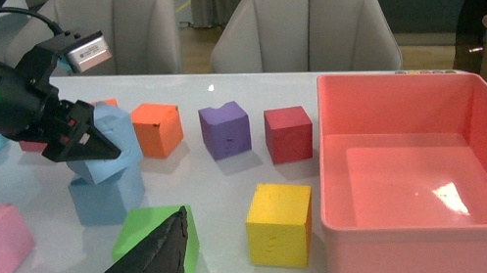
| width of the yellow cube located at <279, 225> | 64 millimetres |
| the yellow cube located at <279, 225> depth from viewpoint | 378 millimetres |
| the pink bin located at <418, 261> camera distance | 333 millimetres |
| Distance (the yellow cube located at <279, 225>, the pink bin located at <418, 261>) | 131 millimetres |
